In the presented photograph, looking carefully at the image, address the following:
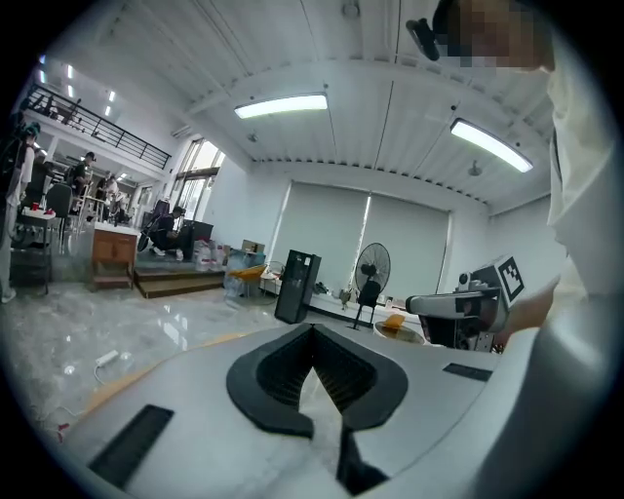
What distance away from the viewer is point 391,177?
2.54 meters

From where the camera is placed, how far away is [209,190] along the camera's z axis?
410.5 cm

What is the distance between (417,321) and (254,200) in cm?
422.7

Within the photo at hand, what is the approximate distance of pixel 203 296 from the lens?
2.00 metres

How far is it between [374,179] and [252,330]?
3259 millimetres

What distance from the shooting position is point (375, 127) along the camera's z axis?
1.58 metres

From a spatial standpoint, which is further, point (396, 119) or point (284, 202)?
point (284, 202)

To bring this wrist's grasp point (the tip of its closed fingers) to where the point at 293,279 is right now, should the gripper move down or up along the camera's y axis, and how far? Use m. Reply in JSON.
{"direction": "down", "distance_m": 0.430}

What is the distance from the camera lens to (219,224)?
3.53m

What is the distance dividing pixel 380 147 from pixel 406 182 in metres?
0.98

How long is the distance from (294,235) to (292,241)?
0.13 meters

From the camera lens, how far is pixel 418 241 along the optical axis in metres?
2.52

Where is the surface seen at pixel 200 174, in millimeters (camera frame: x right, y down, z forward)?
(-3980, -2541, 4182)

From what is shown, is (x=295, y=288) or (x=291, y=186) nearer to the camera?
(x=295, y=288)

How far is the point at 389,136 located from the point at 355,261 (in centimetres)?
219.4

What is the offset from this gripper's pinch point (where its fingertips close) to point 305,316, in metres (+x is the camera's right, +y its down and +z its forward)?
(-0.118, 1.157, 2.266)

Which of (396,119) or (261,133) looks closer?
(396,119)

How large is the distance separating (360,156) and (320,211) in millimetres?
1333

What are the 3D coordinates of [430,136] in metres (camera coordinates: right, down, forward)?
(1.575, -1.456, 1.353)

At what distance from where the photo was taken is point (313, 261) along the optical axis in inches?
82.29

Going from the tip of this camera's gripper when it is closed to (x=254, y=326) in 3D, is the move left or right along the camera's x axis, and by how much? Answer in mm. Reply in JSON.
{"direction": "left", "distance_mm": 762}

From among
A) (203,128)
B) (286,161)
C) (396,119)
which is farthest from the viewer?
(286,161)

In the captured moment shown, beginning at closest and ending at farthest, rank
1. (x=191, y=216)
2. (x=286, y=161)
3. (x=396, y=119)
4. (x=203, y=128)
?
(x=396, y=119) < (x=203, y=128) < (x=286, y=161) < (x=191, y=216)

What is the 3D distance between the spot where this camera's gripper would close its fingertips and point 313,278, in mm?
2205

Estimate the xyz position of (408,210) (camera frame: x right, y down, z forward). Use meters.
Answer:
(1.941, -0.730, 2.620)

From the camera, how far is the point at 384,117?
54.17 inches

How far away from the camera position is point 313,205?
308.5 centimetres
